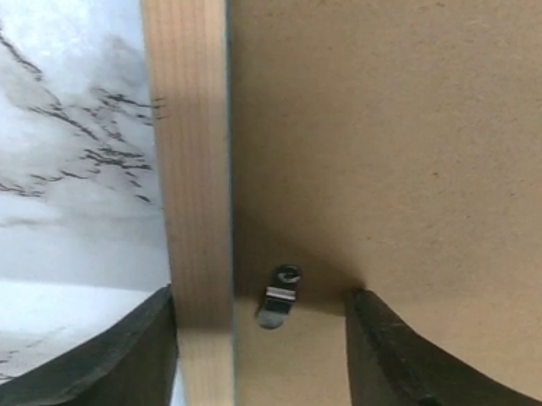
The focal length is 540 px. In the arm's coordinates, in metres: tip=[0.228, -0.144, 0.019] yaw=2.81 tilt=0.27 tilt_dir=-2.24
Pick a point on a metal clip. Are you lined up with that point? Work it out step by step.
Metal clip: at (280, 297)
Where the gripper would land: (268, 303)
Error right in the picture ≈ 0.003 m
Error up in the picture ≈ 0.002 m
Picture right, in the arm's axes = (cos(yaw), sin(yaw)) = (cos(2.81), sin(2.81)) = (-0.946, 0.326)
Picture up, in the arm's axes = (-sin(yaw), cos(yaw)) = (-0.326, -0.946)
Move = error right × picture right + error up × picture up = 0.003 × (-0.946, 0.326) + 0.002 × (-0.326, -0.946) = (-0.003, -0.001) m
New position = tip + move = (0.228, -0.144) + (-0.003, -0.001) = (0.225, -0.145) m
Distance to move = √((-0.003)² + (-0.001)²) = 0.003 m
Lined up (within 0.02 m)? 0.003 < 0.02, so yes
